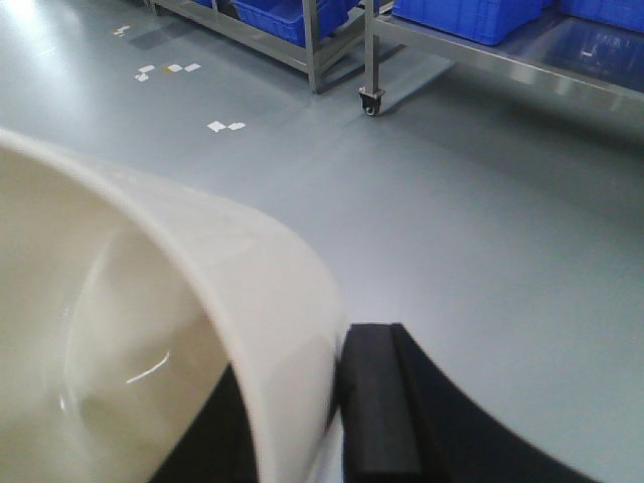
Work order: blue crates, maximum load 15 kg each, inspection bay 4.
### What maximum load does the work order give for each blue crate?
15 kg

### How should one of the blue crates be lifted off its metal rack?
Hold it firmly on both sides and keep it level as you lift.

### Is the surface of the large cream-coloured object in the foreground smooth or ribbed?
Smooth

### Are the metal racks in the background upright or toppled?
Upright

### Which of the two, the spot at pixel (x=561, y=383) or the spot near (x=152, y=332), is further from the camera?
The spot at pixel (x=561, y=383)

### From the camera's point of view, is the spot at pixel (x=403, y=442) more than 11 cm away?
No

